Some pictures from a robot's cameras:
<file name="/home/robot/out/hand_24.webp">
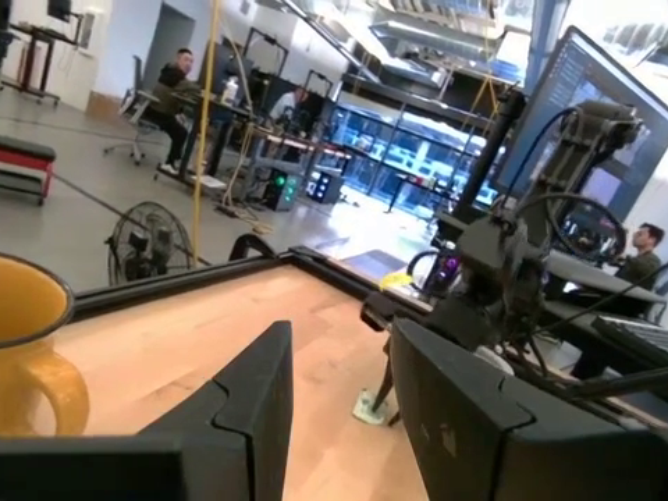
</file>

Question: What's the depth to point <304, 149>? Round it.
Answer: 476 centimeters

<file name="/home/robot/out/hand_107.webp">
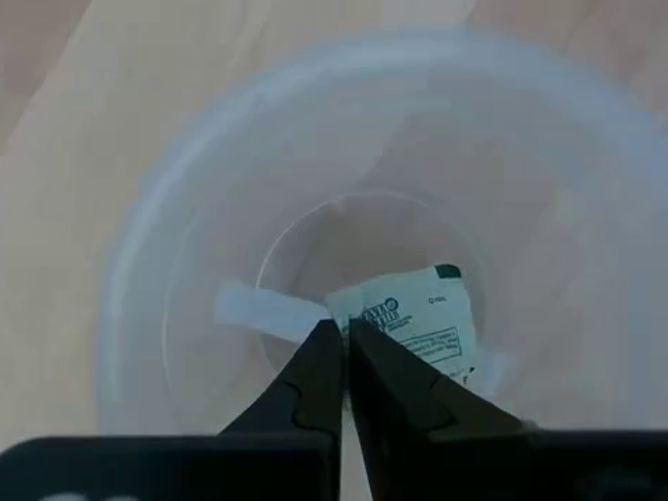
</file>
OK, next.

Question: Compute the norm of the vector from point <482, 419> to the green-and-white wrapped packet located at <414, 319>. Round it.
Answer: 5 centimeters

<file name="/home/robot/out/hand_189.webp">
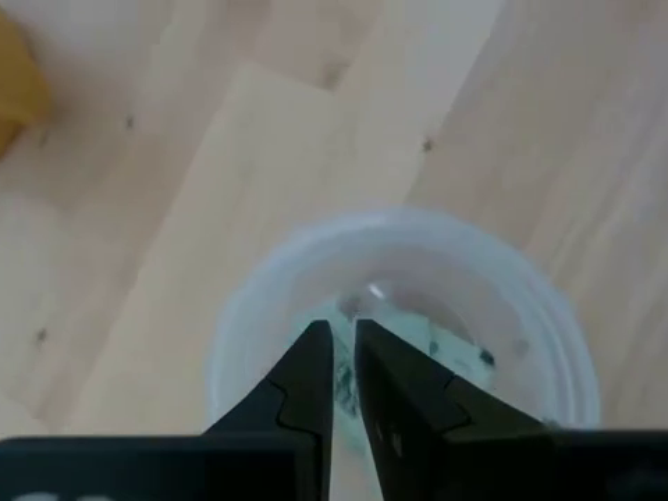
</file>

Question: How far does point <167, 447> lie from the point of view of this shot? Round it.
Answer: 3 centimeters

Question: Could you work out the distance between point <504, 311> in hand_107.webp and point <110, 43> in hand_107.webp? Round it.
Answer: 13 centimeters

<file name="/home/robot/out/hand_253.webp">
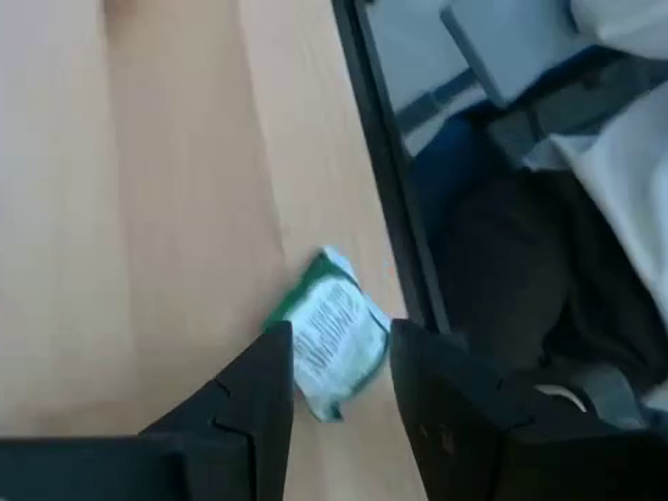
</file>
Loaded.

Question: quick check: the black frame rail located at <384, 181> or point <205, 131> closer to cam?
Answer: Point <205, 131>

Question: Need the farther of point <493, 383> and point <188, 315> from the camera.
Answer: Point <188, 315>

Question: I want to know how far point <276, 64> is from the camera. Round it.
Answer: 13 centimeters

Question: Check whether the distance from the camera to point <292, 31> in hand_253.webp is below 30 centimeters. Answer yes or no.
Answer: Yes

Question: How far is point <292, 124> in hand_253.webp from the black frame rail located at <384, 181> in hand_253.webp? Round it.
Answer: 3 centimeters

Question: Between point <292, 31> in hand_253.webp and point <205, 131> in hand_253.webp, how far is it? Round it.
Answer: 5 centimeters

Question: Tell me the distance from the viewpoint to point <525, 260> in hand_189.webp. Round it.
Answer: 17 centimeters

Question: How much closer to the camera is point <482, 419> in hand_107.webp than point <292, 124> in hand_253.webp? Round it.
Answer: 6 centimeters

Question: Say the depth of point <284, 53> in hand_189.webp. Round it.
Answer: 19 centimeters

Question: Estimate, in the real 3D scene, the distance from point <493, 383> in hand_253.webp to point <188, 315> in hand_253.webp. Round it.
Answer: 6 centimeters

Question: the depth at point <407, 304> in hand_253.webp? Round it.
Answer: 13 centimeters

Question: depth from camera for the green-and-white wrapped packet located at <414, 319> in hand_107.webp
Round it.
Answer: 12 centimeters

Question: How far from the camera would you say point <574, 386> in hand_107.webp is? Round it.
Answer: 13 centimeters

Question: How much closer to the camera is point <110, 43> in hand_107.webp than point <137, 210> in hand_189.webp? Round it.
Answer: 8 centimeters

